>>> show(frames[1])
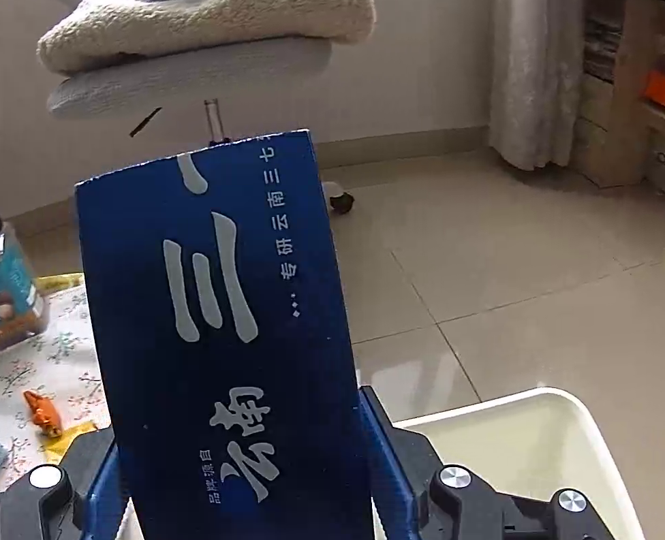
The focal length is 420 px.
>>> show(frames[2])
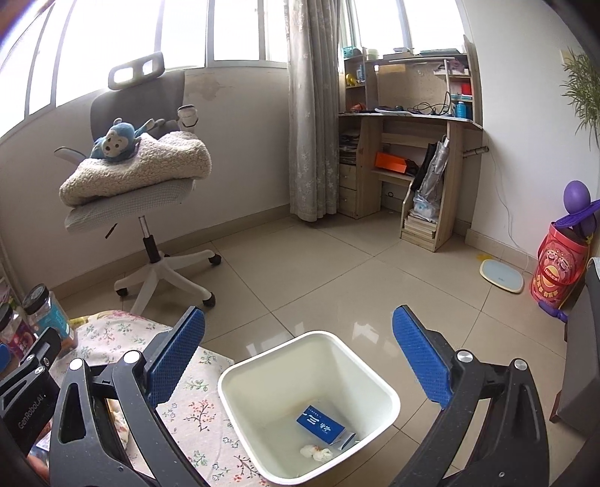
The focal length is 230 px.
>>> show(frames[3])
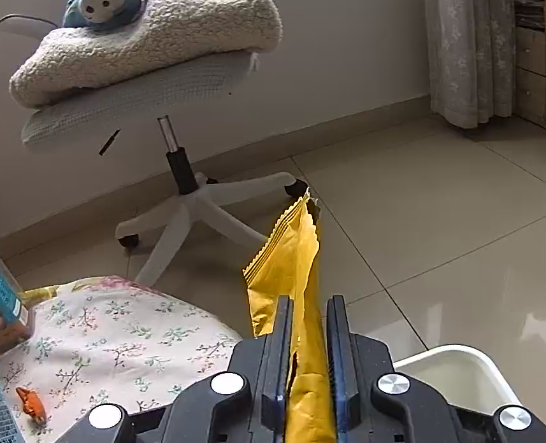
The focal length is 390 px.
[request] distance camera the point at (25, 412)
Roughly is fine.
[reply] Approximately 0.37 m.
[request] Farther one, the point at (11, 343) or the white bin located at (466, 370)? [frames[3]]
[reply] The point at (11, 343).
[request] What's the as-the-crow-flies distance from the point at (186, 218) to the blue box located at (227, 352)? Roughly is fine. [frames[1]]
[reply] About 0.03 m.
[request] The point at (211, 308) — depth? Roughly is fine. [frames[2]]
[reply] 0.84 m or so.
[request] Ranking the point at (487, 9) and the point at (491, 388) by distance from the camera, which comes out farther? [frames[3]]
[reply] The point at (487, 9), by depth.
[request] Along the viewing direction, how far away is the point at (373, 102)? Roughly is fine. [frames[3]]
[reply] Estimated at 1.40 m.
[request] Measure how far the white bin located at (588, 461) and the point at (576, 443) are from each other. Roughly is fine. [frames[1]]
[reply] That's roughly 0.02 m.
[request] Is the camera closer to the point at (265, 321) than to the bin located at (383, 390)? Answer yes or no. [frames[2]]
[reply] No.
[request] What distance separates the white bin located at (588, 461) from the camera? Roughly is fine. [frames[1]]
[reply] Around 0.30 m.
